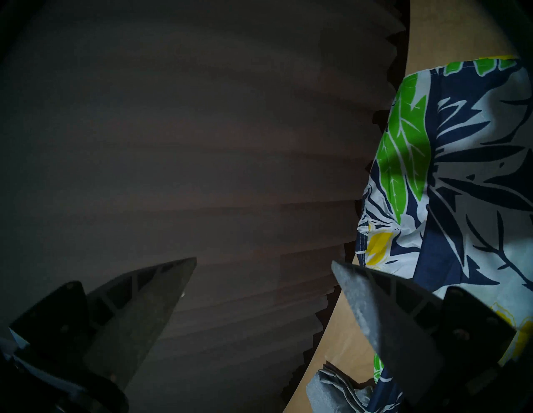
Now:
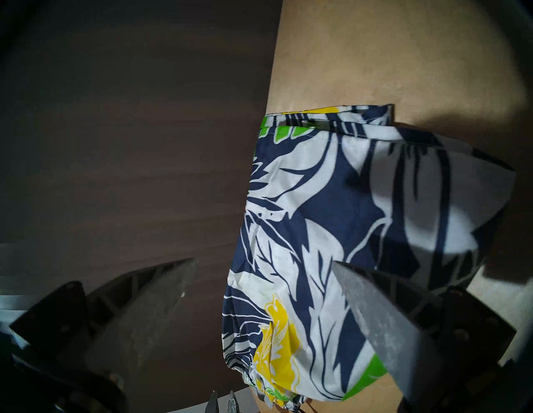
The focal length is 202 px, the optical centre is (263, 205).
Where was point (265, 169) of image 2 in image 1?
[474, 107]
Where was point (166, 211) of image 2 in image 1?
[183, 254]
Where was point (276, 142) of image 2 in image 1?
[480, 74]
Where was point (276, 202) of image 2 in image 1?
[511, 142]
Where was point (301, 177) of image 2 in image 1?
[525, 107]
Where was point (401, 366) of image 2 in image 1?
on the gripper
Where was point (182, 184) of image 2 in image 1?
[207, 219]
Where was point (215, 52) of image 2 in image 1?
[256, 72]
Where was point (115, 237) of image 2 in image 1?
hidden
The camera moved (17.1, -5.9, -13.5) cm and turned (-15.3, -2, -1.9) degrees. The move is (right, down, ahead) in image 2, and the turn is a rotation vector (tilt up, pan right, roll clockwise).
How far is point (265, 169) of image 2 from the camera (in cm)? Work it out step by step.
Match in image 1: (474, 107)
Lens distortion: too large to triangulate
Estimated depth ≈ 22.4 cm
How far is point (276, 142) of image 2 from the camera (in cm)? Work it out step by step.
Match in image 1: (480, 74)
Lens distortion: too large to triangulate
Estimated depth ≈ 20.7 cm
